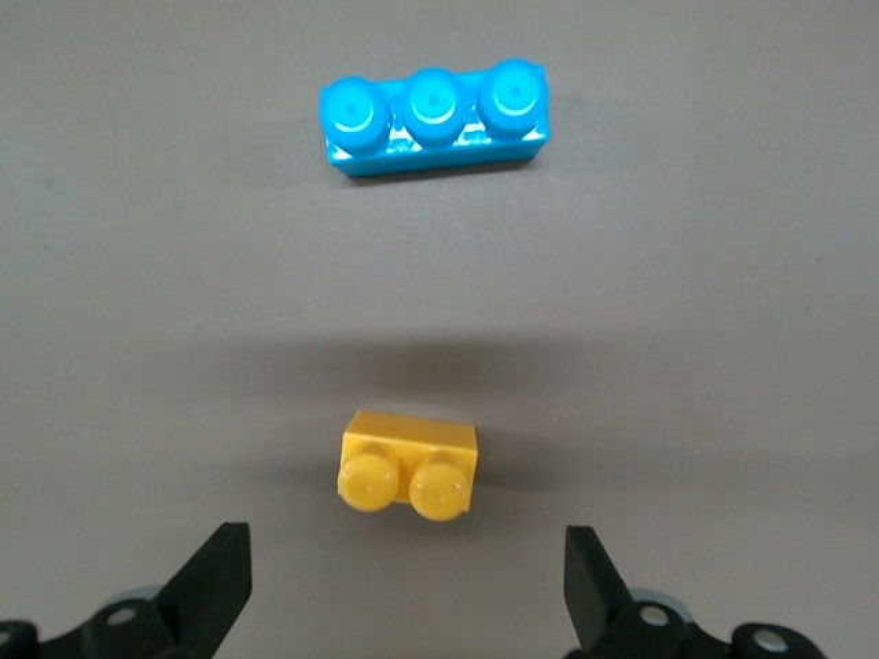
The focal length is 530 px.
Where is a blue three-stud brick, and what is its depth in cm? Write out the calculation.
Position in the image: (437, 117)
Opposite edges: (325, 130), (547, 106)
Size in pixels = √((547 − 325)² + (130 − 106)²) = 223 px
Physical size ≈ 8.9 cm
Distance = focal length × physical size / size in pixels = 530 × 8.9 / 223 = 21.2 cm
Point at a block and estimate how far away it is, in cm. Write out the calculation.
Position in the image: (414, 460)
Opposite edges: (402, 501), (414, 418)
Size in pixels = √((414 − 402)² + (501 − 418)²) = 84 px
Physical size ≈ 4.2 cm
Distance = focal length × physical size / size in pixels = 530 × 4.2 / 84 = 26.5 cm
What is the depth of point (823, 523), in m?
0.29
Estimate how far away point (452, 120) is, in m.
0.21
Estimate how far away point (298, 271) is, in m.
0.27
